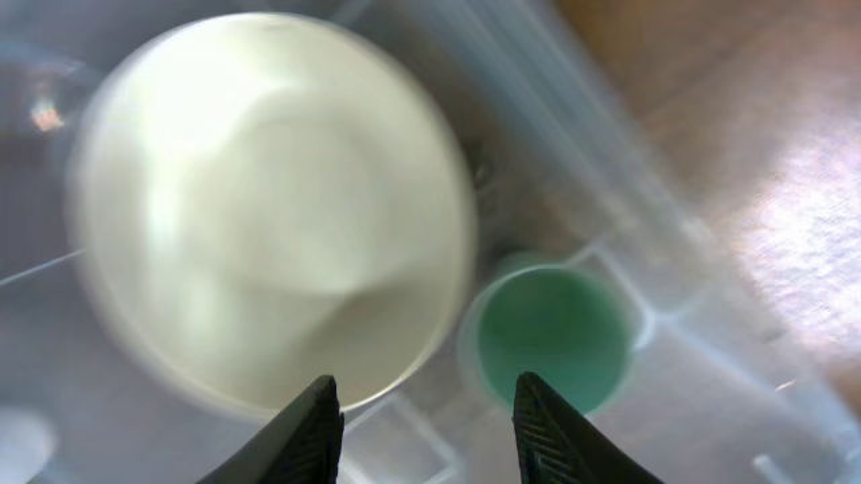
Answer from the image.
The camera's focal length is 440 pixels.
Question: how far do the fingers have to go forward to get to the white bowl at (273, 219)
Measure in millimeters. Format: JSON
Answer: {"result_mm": 186}

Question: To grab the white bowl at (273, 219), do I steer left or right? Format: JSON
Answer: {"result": "left"}

